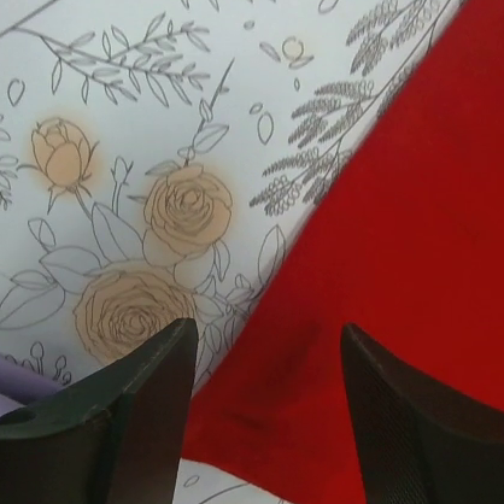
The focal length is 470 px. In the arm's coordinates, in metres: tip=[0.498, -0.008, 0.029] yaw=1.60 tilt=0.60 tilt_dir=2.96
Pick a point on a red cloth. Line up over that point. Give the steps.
Red cloth: at (488, 235)
Where the gripper would land: (260, 316)
Gap right in the image ≈ 0.079 m
Gap up in the image ≈ 0.026 m
Image right, in the arm's axes = (cos(yaw), sin(yaw)) = (cos(1.60), sin(1.60)) = (-0.029, 1.000)
Image up, in the arm's axes = (-sin(yaw), cos(yaw)) = (-1.000, -0.029)
Move = gap right * image right + gap up * image up = 0.079 * (-0.029, 1.000) + 0.026 * (-1.000, -0.029) = (-0.028, 0.078) m
Target = tip + move = (0.498, -0.008) + (-0.028, 0.078) = (0.470, 0.070) m
Length of the move = sqrt((-0.028)^2 + 0.078^2) = 0.083 m
Lined up before the move (within 0.02 m)? 0.083 >= 0.02, so no
